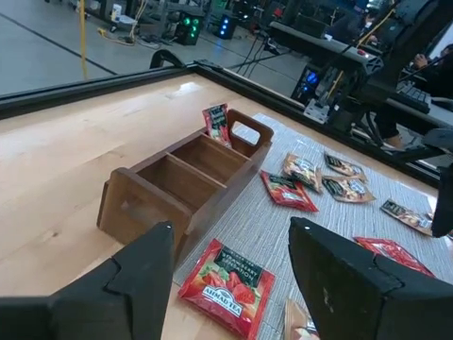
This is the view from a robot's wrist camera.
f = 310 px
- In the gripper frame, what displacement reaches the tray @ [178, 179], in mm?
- The fingertips will meet the tray @ [178, 179] after a gripper-frame move of 32 mm to the left, 54 mm down and 185 mm forward.
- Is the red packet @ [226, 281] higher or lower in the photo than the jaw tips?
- In the photo, the red packet @ [226, 281] appears lower than the jaw tips.
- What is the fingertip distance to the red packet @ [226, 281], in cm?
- Right now, the red packet @ [226, 281] is 15.7 cm from the gripper tips.
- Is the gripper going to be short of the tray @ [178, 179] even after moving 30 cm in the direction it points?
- No.
